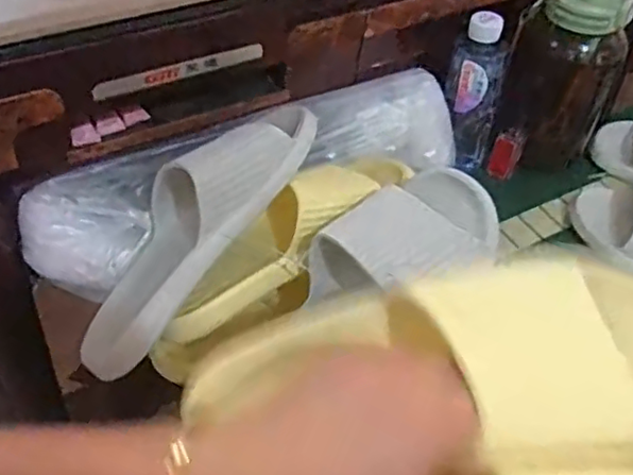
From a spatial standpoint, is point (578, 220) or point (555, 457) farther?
point (578, 220)

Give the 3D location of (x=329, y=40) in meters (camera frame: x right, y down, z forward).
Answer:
(0.012, -0.181, 0.602)

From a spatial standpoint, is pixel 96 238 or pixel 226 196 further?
pixel 96 238

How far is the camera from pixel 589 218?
702mm

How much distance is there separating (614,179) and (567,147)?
6.1cm

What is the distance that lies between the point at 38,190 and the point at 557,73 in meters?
0.538

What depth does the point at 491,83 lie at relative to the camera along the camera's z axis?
2.287 ft

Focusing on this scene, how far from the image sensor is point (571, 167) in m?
0.773

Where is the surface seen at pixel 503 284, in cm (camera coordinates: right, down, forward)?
(9.4, 2.3, 33.9)

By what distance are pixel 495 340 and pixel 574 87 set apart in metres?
0.491

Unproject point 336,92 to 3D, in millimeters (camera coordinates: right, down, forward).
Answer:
(19, -143, 647)

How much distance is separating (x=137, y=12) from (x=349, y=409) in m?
0.353

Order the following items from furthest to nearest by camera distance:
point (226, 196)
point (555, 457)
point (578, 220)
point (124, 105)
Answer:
point (578, 220)
point (124, 105)
point (226, 196)
point (555, 457)

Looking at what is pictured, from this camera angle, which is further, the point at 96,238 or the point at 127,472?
the point at 96,238

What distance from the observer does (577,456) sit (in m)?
0.287

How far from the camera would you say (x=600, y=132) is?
84.1 centimetres

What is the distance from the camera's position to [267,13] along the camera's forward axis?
0.554 m

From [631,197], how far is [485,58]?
208 mm

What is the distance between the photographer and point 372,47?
2.096 ft

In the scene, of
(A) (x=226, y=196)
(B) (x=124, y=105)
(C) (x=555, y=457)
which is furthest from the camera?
(B) (x=124, y=105)

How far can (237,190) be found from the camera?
51.5cm

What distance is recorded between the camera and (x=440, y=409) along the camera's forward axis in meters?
0.279

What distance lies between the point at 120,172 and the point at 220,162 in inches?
4.90
